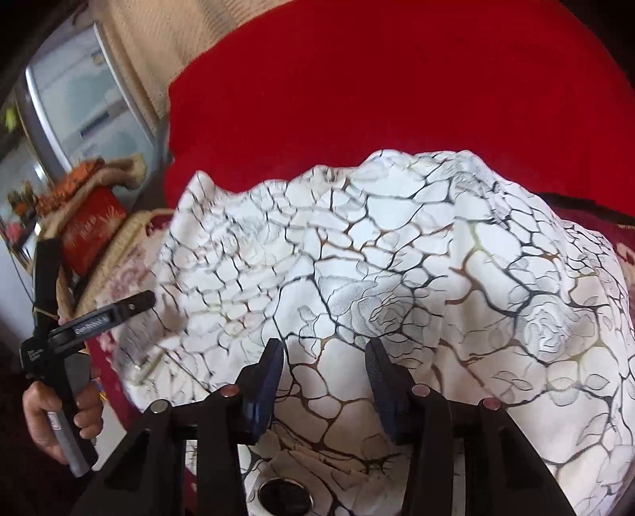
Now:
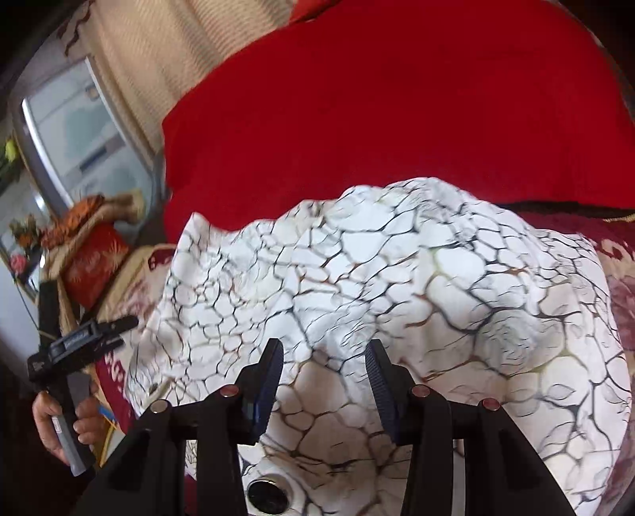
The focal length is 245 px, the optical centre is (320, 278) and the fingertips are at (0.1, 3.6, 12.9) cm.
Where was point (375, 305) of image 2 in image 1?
[410, 277]
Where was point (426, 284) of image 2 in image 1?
[465, 258]
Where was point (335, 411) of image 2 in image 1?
[368, 398]
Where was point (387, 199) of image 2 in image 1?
[417, 168]
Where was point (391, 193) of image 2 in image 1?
[420, 162]
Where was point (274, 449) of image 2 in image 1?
[294, 441]
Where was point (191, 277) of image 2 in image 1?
[191, 238]
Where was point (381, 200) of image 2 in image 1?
[411, 167]
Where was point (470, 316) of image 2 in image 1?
[510, 297]
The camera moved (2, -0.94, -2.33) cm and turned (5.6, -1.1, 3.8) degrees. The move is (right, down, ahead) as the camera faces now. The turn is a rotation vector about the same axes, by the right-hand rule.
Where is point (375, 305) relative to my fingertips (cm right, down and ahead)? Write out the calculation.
In image 1: (410, 277)
Lens distortion: too large to triangulate
Estimated depth ≈ 16.8 cm
Right of the camera = (x - centre x) × depth / focal length = (375 - 320) × 16.8 / 245 = 3.8 cm
Down from the camera = (y - centre y) × depth / focal length = (305 - 278) × 16.8 / 245 = 1.9 cm
Offset = (right, down, depth) - fingertips = (3.8, 1.9, 16.8) - (0.1, 3.6, 12.9) = (3.7, -1.7, 3.9) cm
Between the fingers? no
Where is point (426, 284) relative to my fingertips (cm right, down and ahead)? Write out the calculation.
In image 1: (465, 258)
Lens distortion: too large to triangulate
Estimated depth ≈ 15.9 cm
Right of the camera ≈ 7.3 cm
Down from the camera ≈ 0.4 cm
Offset = (right, down, depth) - fingertips = (7.3, 0.4, 15.9) - (0.1, 3.6, 12.9) = (7.2, -3.2, 3.0) cm
Between the fingers? no
